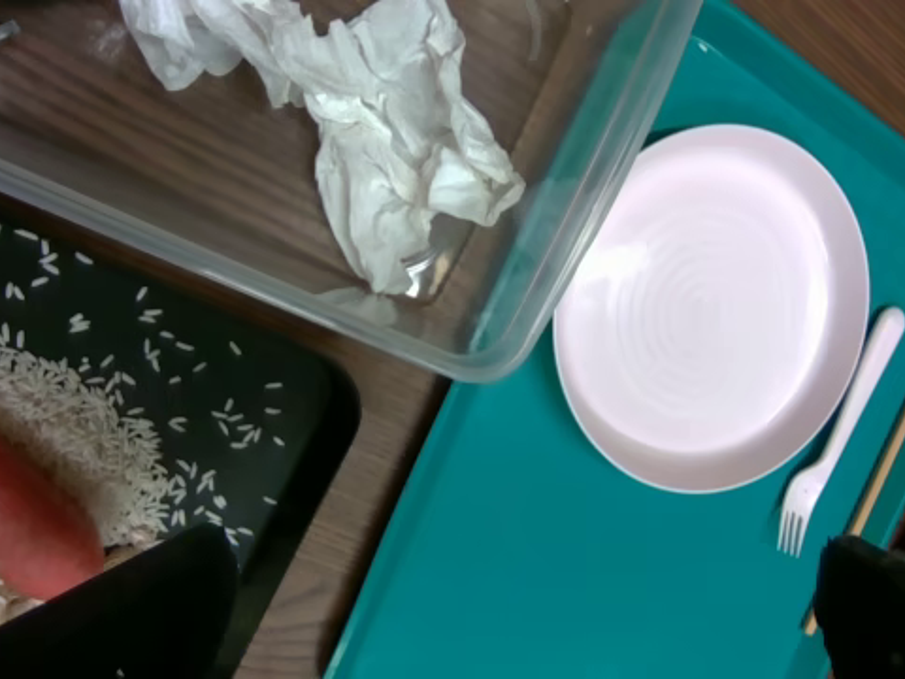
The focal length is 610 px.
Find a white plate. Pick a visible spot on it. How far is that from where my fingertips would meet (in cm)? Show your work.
Where the fingertips would meet: pixel (522, 558), depth ≈ 9.5 cm
White plate: pixel (711, 312), depth ≈ 32.7 cm
Ahead = object depth - fingertip depth = 32.7 - 9.5 = 23.2 cm
Right of the fingertips ≈ 9.9 cm
Down from the fingertips ≈ -4.9 cm
Straight-line distance = √(ahead² + right² + down²) = √(23.2² + 9.9² + (-4.9)²) = 25.7 cm
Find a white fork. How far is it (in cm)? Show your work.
Position in the image: (809, 483)
Edges: (780, 550), (893, 307)
Size in the image = √((893 - 780)² + (550 - 307)²) = 268 px
Actual size ≈ 16.0 cm
Distance from the camera = focal length × actual size / size in the image = 610 × 16.0 / 268 = 36.4 cm
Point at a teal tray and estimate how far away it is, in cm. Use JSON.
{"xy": [557, 572], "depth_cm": 32.8}
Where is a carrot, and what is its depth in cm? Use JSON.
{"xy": [25, 527], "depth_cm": 22.5}
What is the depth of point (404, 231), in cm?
26.3
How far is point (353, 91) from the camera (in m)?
0.24
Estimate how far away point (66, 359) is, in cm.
23.7
